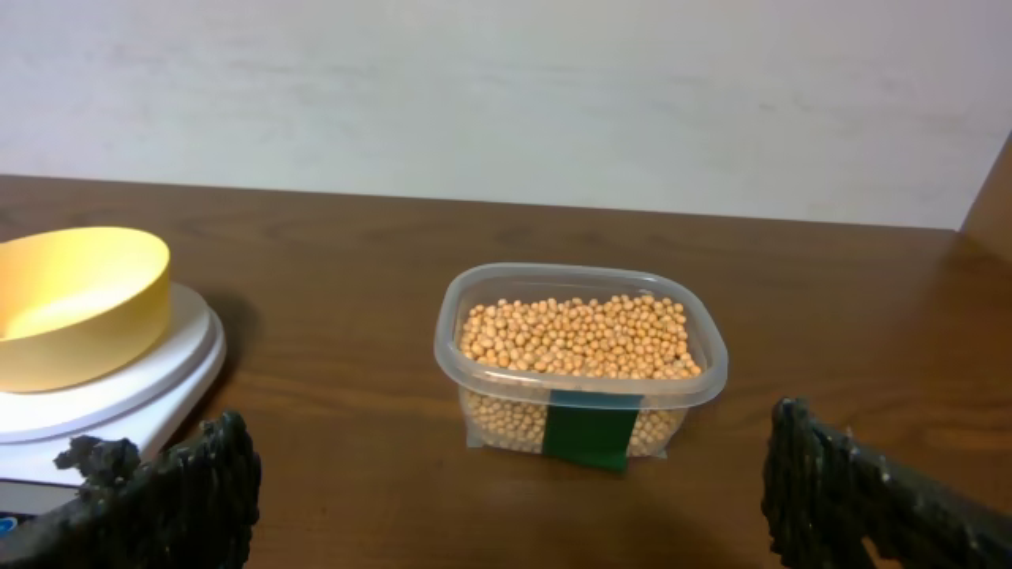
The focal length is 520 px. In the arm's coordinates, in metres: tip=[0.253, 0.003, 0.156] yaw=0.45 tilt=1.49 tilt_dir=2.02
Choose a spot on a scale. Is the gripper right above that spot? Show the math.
Scale: pixel (132, 405)
Going straight down, the gripper lands: below the picture
Error right in the picture ≈ -0.201 m
Error up in the picture ≈ 0.144 m
Picture right, in the arm's axes = (cos(yaw), sin(yaw)) = (cos(0.45), sin(0.45)) = (0.900, 0.435)
Picture up, in the arm's axes = (-sin(yaw), cos(yaw)) = (-0.435, 0.900)
Move = error right × picture right + error up × picture up = -0.201 × (0.900, 0.435) + 0.144 × (-0.435, 0.900) = (-0.244, 0.042) m
Target = tip + move = (0.253, 0.003) + (-0.244, 0.042) = (0.009, 0.045) m
Length of the move = √((-0.244)² + 0.042²) = 0.248 m
Lined up (within 0.02 m)? 0.248 ≥ 0.02, so no
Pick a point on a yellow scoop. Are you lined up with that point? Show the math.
Yellow scoop: pixel (83, 275)
Going straight down, the gripper lands: below the picture
Error right in the picture ≈ -0.271 m
Error up in the picture ≈ 0.221 m
Picture right, in the arm's axes = (cos(yaw), sin(yaw)) = (cos(0.45), sin(0.45)) = (0.900, 0.435)
Picture up, in the arm's axes = (-sin(yaw), cos(yaw)) = (-0.435, 0.900)
Move = error right × picture right + error up × picture up = -0.271 × (0.900, 0.435) + 0.221 × (-0.435, 0.900) = (-0.340, 0.081) m
Target = tip + move = (0.253, 0.003) + (-0.340, 0.081) = (-0.087, 0.084) m
Length of the move = √((-0.340)² + 0.081²) = 0.350 m
Lined up (within 0.02 m)? 0.350 ≥ 0.02, so no
